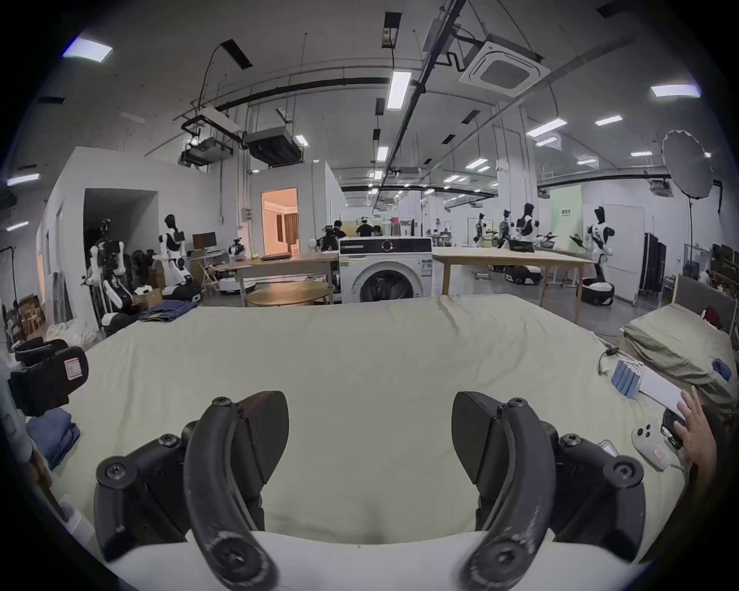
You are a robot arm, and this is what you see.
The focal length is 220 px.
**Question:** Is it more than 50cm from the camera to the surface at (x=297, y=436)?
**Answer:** no

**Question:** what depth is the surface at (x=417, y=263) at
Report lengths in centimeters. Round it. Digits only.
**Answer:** 134

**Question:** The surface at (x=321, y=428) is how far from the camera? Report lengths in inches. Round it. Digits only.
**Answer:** 12

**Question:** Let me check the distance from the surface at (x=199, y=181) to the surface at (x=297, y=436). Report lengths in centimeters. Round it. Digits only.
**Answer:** 659

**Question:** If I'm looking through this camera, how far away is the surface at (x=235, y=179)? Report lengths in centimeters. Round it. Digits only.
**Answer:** 472

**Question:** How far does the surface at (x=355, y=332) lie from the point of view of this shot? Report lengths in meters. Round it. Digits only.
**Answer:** 0.66

